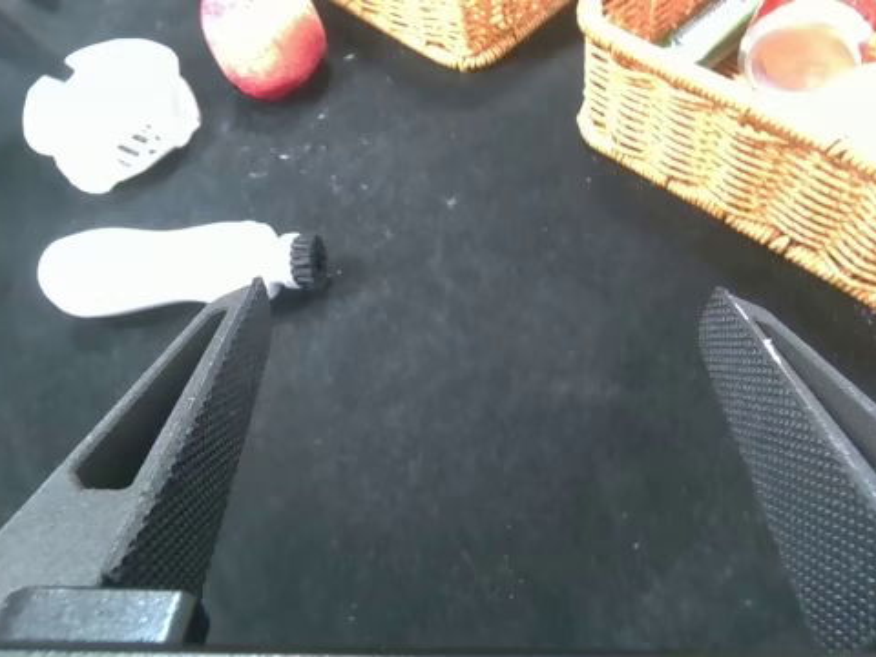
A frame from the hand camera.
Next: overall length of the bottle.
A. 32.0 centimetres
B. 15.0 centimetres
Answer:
B.
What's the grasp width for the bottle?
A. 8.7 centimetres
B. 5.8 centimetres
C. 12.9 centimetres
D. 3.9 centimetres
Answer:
D.
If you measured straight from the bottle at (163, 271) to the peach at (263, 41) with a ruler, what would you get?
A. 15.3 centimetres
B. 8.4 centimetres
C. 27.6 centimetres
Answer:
A.
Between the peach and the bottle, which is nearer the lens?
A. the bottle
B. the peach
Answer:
A.
